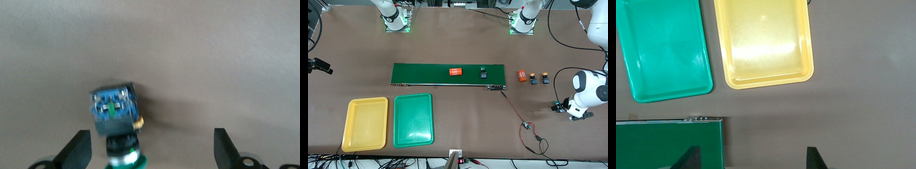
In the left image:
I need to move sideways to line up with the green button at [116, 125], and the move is 3 centimetres left.
